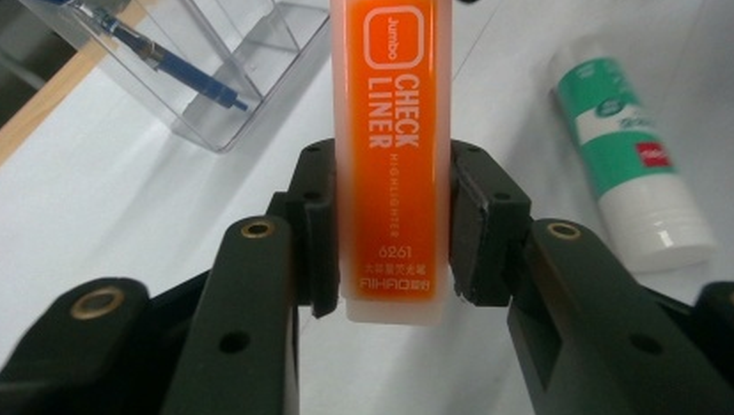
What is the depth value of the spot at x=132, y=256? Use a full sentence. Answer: In this image, the depth of the spot at x=132, y=256 is roughly 21.3 centimeters.
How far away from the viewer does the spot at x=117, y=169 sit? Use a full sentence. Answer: From the viewpoint of this photo, the spot at x=117, y=169 is 25.2 centimeters away.
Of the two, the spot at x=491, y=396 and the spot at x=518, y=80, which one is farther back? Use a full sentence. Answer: In this photo, of the spot at x=491, y=396 and the spot at x=518, y=80, the more distant one is the spot at x=518, y=80.
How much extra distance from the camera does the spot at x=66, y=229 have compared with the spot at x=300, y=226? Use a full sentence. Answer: Compared with the spot at x=300, y=226, the spot at x=66, y=229 is farther from the lens by 16.7 centimeters.
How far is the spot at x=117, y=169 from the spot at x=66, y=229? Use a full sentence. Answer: The distance of the spot at x=117, y=169 from the spot at x=66, y=229 is about 4.8 centimeters.
